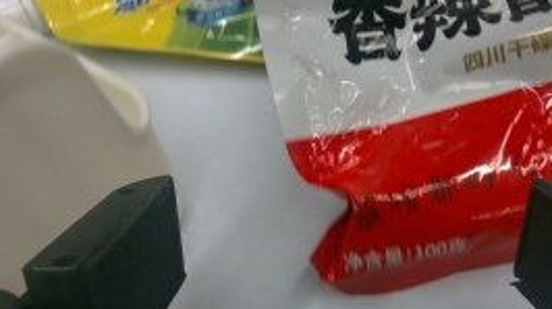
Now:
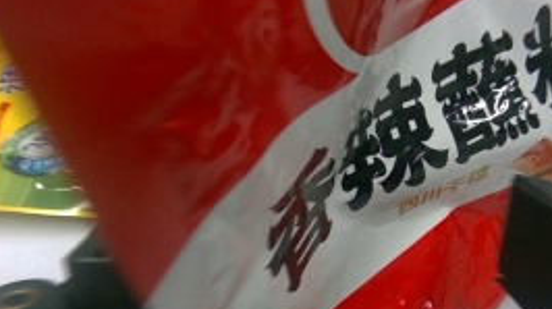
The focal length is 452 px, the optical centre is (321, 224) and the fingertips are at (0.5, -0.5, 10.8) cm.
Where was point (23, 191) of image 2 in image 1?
[198, 38]
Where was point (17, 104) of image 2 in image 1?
out of view
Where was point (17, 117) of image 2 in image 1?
out of view
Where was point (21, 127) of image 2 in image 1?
out of view
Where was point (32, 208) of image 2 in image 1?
[205, 50]
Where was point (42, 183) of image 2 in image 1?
[212, 31]
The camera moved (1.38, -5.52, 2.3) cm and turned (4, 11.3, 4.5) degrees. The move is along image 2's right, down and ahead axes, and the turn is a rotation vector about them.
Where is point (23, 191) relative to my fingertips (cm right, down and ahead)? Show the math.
Match in image 1: (198, 38)
Lens distortion: small
Without the rotation = (198, 38) rotated by (-4, -11.3, -4.5) degrees = (86, 75)
Parallax in y = 75 - 191 = -116 px
Pixels from centre = 75 - 224 = -149 px
Depth = (focal length * move down - pixels from centre * move ahead) / parallax = (452 * (-5.52) - (-149) * 2.3) / (-116) = (-2495.04 - (-342.7)) / (-116) = -2152.34 / (-116) = 18.6 cm
Right of the camera = (x - centre x) * depth / focal length = (23 - 321) * 18.6 / 452 = -12.3 cm
Down from the camera = (y - centre y) * depth / focal length = (191 - 224) * 18.6 / 452 = -1.4 cm
Offset = (right, down, depth) - fingertips = (-12.3, -1.4, 18.6) - (0.5, -0.5, 10.8) = (-12.8, -0.9, 7.8) cm
Is that point where the fingertips would close? no
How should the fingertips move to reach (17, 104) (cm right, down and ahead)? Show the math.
Match in image 1: out of view, so can't triangulate
Depth by eye: about 21.3 cm
Right of the camera: about -14.5 cm
Down from the camera: about -5.7 cm
Offset = (right, down, depth) - fingertips = (-14.5, -5.7, 21.3) - (0.5, -0.5, 10.8) = (-15.0, -5.2, 10.5) cm
Is that point where the fingertips would close? no
